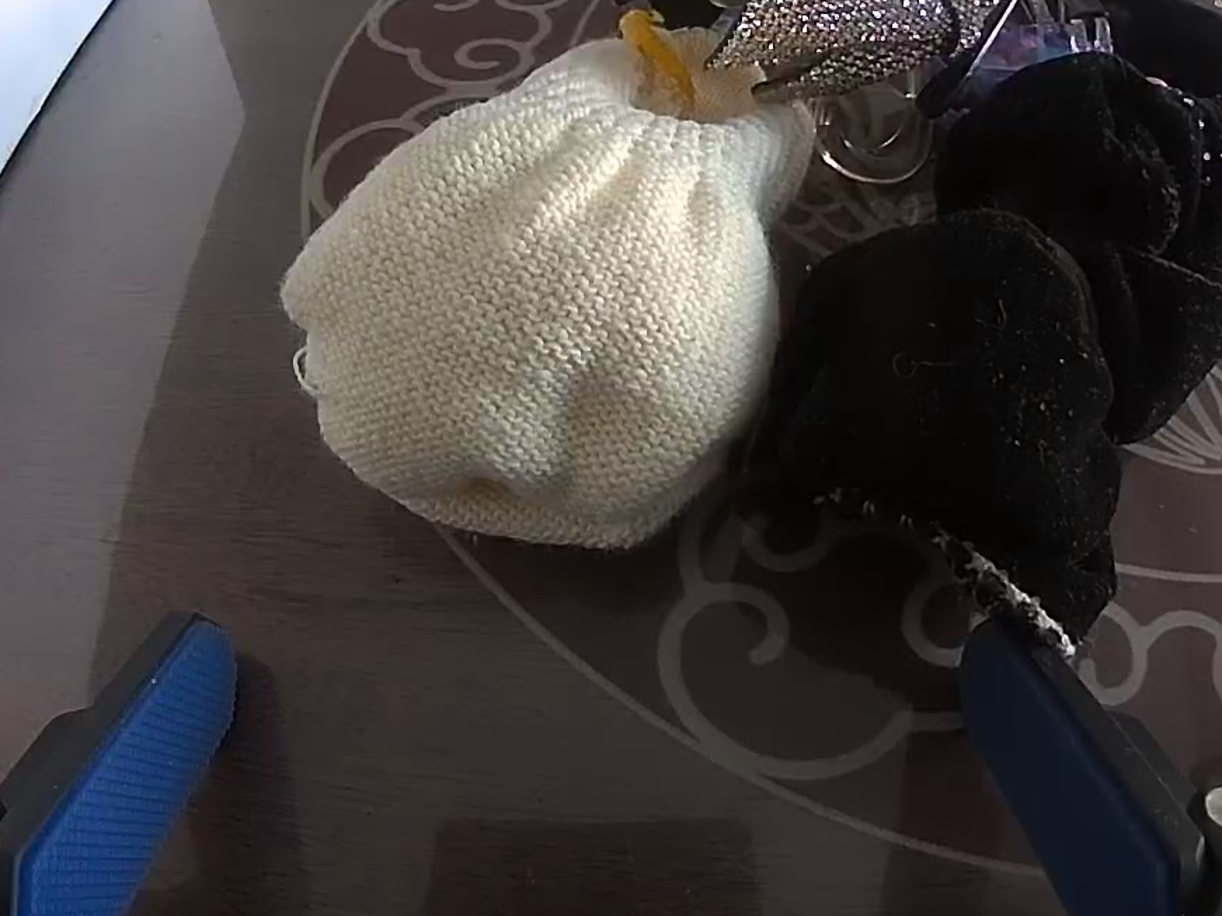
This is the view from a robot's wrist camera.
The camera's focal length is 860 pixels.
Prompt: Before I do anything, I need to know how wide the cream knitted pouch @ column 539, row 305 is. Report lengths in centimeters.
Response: 5.7 centimeters

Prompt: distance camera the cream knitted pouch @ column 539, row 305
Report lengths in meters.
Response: 0.097 meters

